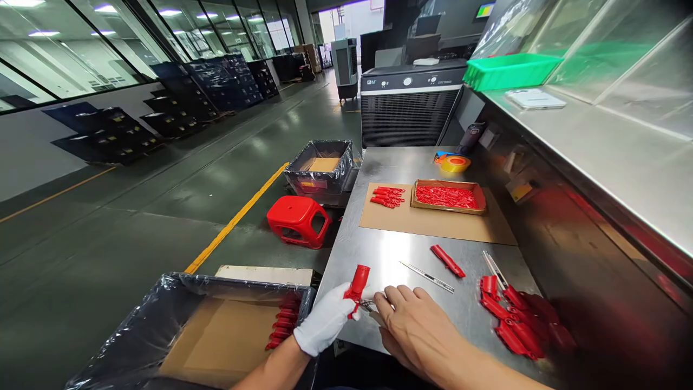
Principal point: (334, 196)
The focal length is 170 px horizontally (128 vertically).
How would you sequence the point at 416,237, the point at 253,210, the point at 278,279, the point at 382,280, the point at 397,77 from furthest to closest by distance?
the point at 253,210 → the point at 397,77 → the point at 278,279 → the point at 416,237 → the point at 382,280

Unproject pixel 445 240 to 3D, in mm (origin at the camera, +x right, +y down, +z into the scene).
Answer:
(376, 201, 582)

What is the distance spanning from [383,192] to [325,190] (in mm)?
578

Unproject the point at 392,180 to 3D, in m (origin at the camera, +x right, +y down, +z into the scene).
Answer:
(0.282, -0.100, 0.841)

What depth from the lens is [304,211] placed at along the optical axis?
1157 millimetres

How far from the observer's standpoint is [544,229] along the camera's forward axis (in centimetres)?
46.7

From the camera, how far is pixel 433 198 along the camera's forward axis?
2.308 ft

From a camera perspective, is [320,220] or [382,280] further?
[320,220]

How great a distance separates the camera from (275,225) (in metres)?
1.215

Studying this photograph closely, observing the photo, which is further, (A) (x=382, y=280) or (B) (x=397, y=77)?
(B) (x=397, y=77)

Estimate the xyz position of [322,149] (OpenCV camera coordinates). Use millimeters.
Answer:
(-108, -521, 1465)

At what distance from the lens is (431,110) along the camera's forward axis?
1130 mm

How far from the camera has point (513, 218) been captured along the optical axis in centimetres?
57.2

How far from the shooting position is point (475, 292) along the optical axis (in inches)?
18.65

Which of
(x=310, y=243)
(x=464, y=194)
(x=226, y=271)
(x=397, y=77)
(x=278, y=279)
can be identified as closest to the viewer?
(x=464, y=194)

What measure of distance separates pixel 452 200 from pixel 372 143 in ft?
3.400

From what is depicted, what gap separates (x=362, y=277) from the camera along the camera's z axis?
1.103 feet

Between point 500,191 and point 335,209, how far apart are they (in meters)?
1.104

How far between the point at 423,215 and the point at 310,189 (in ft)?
2.659

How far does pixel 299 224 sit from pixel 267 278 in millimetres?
438

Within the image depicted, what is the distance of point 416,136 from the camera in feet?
4.352

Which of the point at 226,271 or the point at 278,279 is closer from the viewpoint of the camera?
the point at 278,279

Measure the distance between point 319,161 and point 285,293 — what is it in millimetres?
1309
